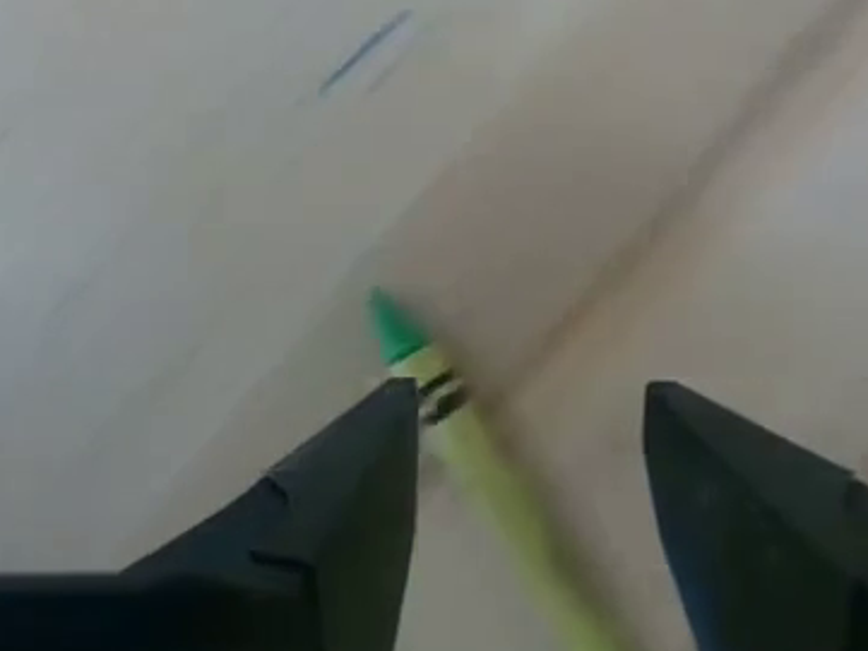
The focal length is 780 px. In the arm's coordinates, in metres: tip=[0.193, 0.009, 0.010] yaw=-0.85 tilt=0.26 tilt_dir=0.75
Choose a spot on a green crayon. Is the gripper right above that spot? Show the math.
Green crayon: at (494, 500)
Spot straight below the gripper: (523, 376)
Offset right in the picture: about -0.005 m
Offset up in the picture: about -0.022 m
Picture right, in the arm's axes = (cos(yaw), sin(yaw)) = (cos(-0.85), sin(-0.85)) = (0.660, -0.751)
Picture up, in the arm's axes = (-sin(yaw), cos(yaw)) = (0.751, 0.660)
Move = offset right * picture right + offset up * picture up = -0.005 * (0.660, -0.751) + (-0.022) * (0.751, 0.660) = (-0.020, -0.011) m
Target = tip + move = (0.193, 0.009) + (-0.020, -0.011) = (0.173, -0.002) m
Distance to move = sqrt((-0.020)^2 + (-0.011)^2) = 0.023 m
Lined up (within 0.02 m)? 0.023 >= 0.02, so no
